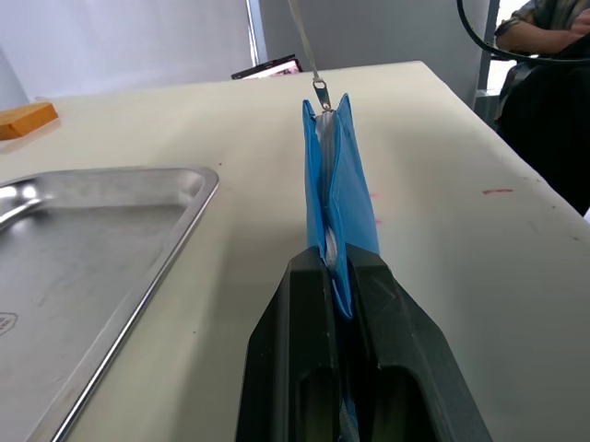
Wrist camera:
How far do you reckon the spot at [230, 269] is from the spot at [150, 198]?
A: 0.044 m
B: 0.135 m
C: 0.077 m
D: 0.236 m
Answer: B
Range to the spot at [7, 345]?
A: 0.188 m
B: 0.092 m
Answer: A
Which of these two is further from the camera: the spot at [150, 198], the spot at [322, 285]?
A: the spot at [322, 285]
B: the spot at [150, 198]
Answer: B
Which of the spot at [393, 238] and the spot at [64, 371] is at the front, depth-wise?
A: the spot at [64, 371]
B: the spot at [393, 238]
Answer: A
